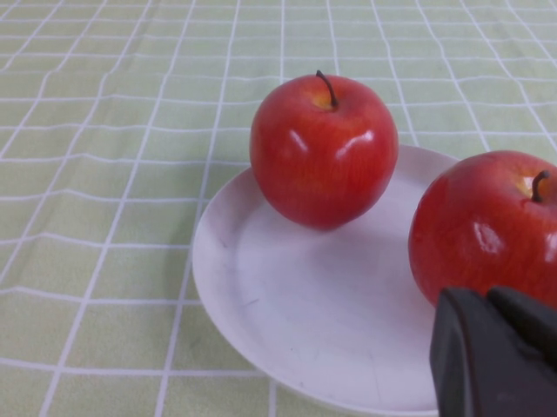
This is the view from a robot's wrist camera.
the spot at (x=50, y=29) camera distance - 53.0 cm
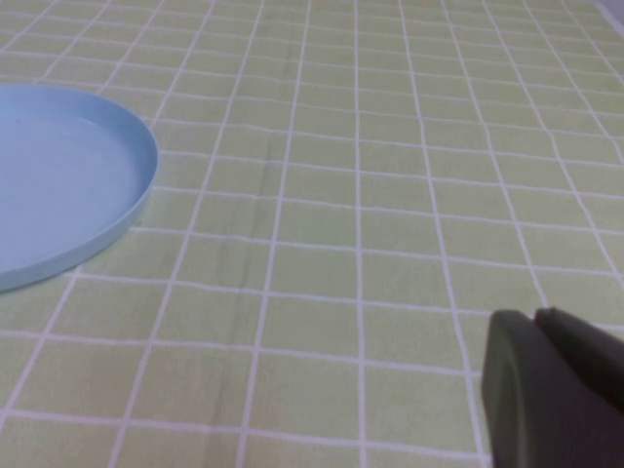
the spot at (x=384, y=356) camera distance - 30.0 cm
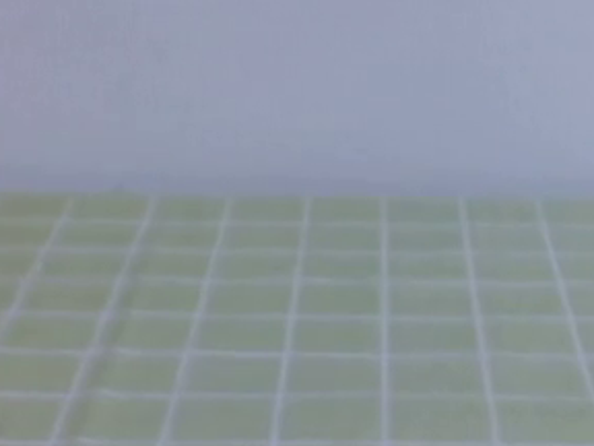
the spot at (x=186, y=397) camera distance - 58.0 cm
